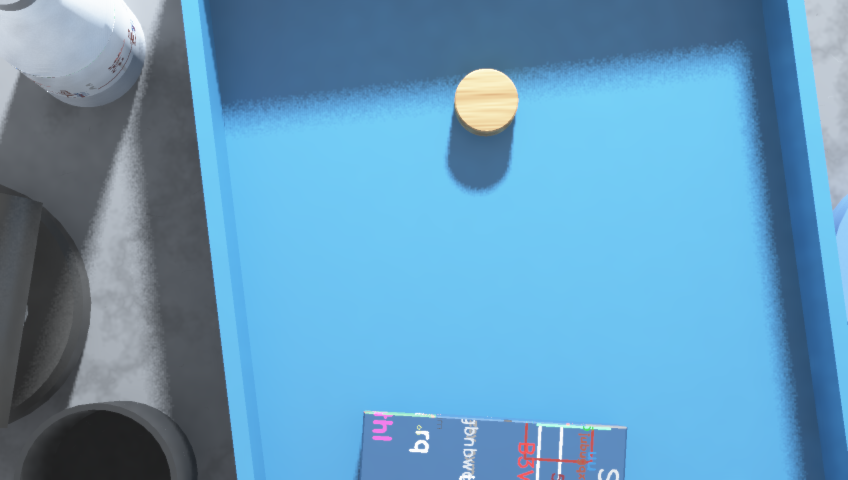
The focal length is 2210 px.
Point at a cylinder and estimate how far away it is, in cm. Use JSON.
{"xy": [486, 102], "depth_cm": 112.1}
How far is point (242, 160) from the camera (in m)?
1.140
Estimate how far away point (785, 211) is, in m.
1.138
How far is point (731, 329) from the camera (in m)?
1.135
